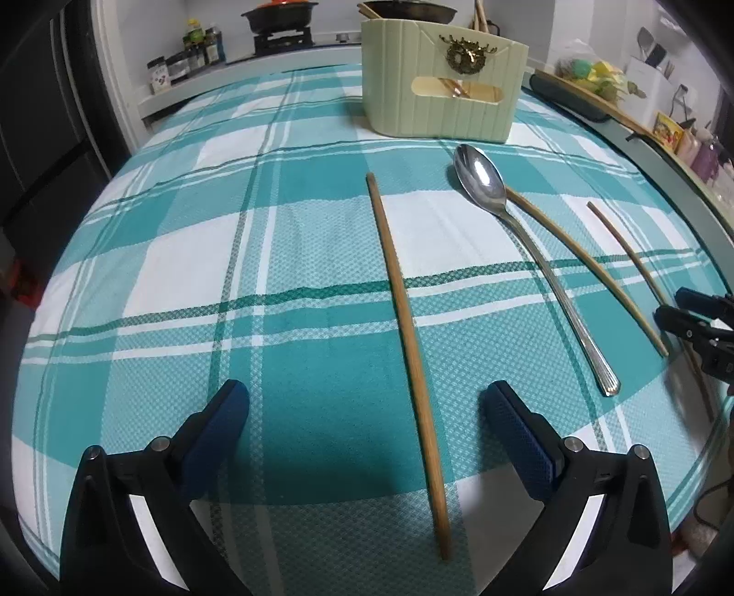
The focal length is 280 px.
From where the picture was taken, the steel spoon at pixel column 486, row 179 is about 17.3 cm away.
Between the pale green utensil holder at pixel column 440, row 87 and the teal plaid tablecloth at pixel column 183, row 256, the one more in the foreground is the teal plaid tablecloth.
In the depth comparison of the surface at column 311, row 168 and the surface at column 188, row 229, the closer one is the surface at column 188, row 229.
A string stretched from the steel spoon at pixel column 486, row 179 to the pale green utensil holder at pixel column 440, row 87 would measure 11.6 cm.
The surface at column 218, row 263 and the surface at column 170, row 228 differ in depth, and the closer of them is the surface at column 218, row 263.
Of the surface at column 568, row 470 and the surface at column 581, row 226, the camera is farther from the surface at column 581, row 226.
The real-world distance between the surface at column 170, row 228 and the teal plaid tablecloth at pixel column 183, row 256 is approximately 4.4 cm.
